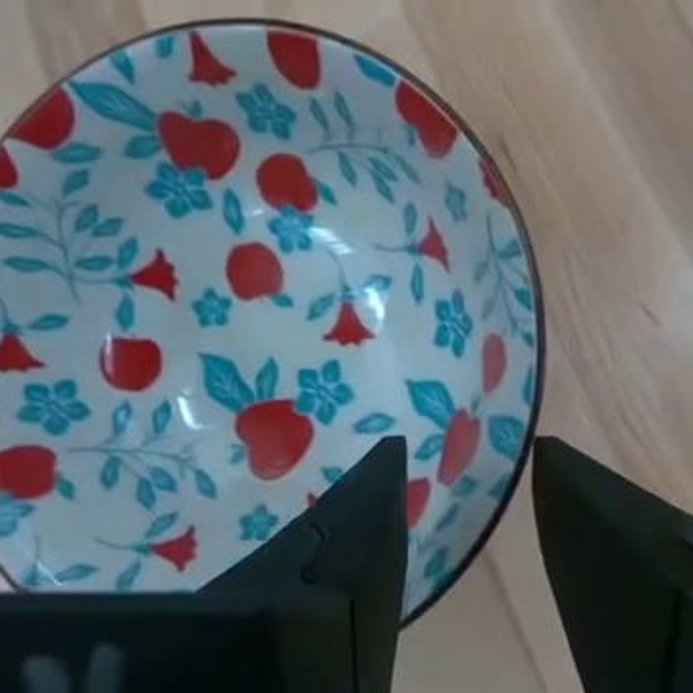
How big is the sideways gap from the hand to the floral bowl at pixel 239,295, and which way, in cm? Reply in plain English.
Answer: The TCP must translate sideways to align with the floral bowl at pixel 239,295, by 5.5 centimeters left.
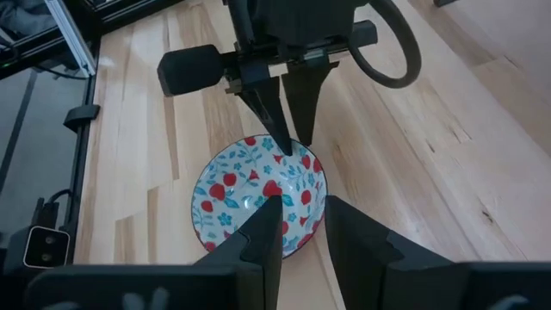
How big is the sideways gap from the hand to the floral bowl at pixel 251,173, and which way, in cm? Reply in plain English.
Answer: The TCP must translate sideways to align with the floral bowl at pixel 251,173, by 3.5 centimeters left.
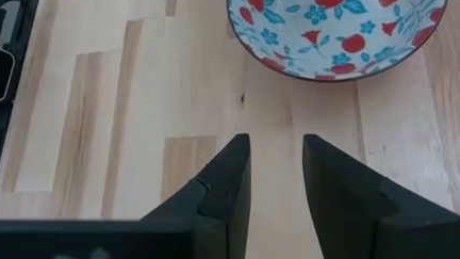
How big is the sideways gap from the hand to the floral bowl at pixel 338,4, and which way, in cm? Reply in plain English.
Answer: The TCP must translate sideways to align with the floral bowl at pixel 338,4, by 5.4 centimeters right.
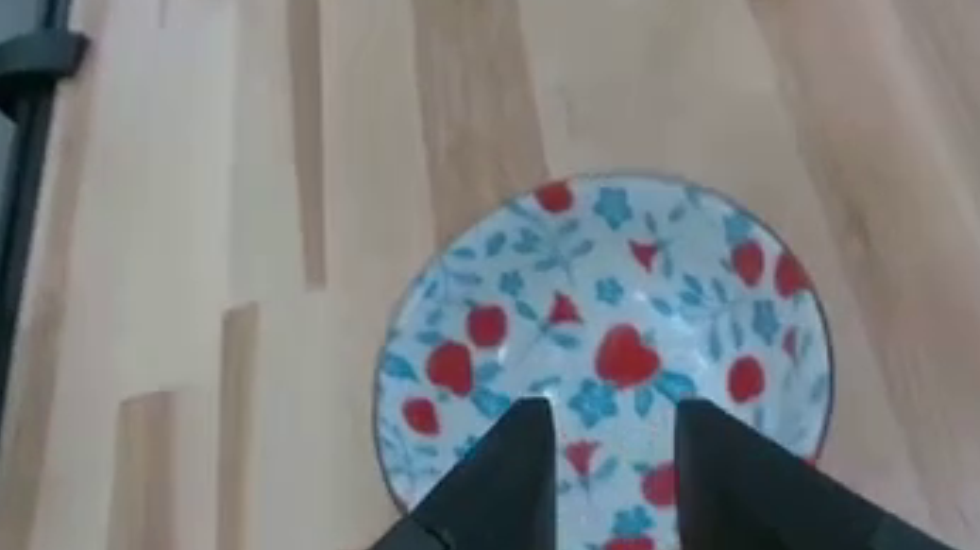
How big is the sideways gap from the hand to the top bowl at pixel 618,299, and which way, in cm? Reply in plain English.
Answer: The TCP must translate sideways to align with the top bowl at pixel 618,299, by 1.9 centimeters right.
